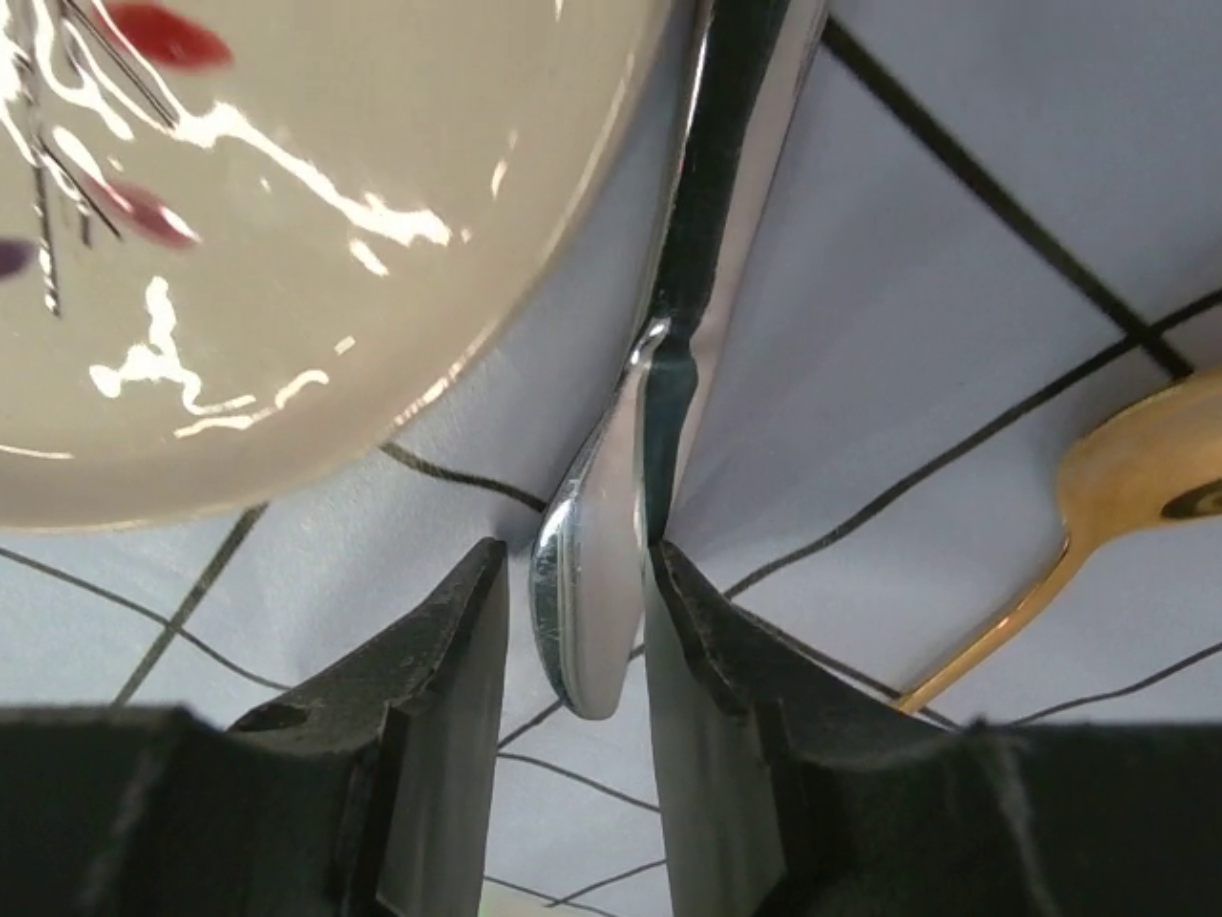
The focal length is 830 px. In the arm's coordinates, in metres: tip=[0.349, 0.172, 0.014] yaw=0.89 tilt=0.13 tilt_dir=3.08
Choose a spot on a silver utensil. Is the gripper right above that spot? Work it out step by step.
Silver utensil: pixel (755, 37)
Spot straight below the gripper: (576, 552)
Offset right in the image ~ 0.019 m
Offset up in the image ~ 0.088 m
Image right, in the arm's axes = (cos(yaw), sin(yaw)) = (cos(0.89), sin(0.89)) = (0.629, 0.777)
Image up, in the arm's axes = (-sin(yaw), cos(yaw)) = (-0.777, 0.629)
Move = offset right * image right + offset up * image up = 0.019 * (0.629, 0.777) + 0.088 * (-0.777, 0.629) = (-0.056, 0.070) m
New position = tip + move = (0.349, 0.172) + (-0.056, 0.070) = (0.293, 0.242) m
Length of the move = sqrt((-0.056)**2 + 0.070**2) = 0.090 m
Lined up (within 0.02 m)? 0.090 >= 0.02, so no
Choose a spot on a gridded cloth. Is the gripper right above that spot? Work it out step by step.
Gridded cloth: pixel (1075, 220)
Spot straight below the gripper: (576, 552)
Offset right in the image ~ 0.062 m
Offset up in the image ~ 0.067 m
Image right, in the arm's axes = (cos(yaw), sin(yaw)) = (cos(0.89), sin(0.89)) = (0.629, 0.777)
Image up, in the arm's axes = (-sin(yaw), cos(yaw)) = (-0.777, 0.629)
Move = offset right * image right + offset up * image up = 0.062 * (0.629, 0.777) + 0.067 * (-0.777, 0.629) = (-0.013, 0.090) m
New position = tip + move = (0.349, 0.172) + (-0.013, 0.090) = (0.336, 0.262) m
Length of the move = sqrt((-0.013)**2 + 0.090**2) = 0.091 m
Lined up (within 0.02 m)? 0.091 >= 0.02, so no
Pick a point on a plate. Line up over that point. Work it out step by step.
Plate: pixel (170, 228)
Spot straight below the gripper: (576, 552)
Offset right in the image ~ -0.050 m
Offset up in the image ~ 0.065 m
Image right, in the arm's axes = (cos(yaw), sin(yaw)) = (cos(0.89), sin(0.89)) = (0.629, 0.777)
Image up, in the arm's axes = (-sin(yaw), cos(yaw)) = (-0.777, 0.629)
Move = offset right * image right + offset up * image up = -0.050 * (0.629, 0.777) + 0.065 * (-0.777, 0.629) = (-0.082, 0.002) m
New position = tip + move = (0.349, 0.172) + (-0.082, 0.002) = (0.267, 0.174) m
Length of the move = sqrt((-0.082)**2 + 0.002**2) = 0.082 m
Lined up before moving (within 0.02 m)? 0.082 >= 0.02, so no
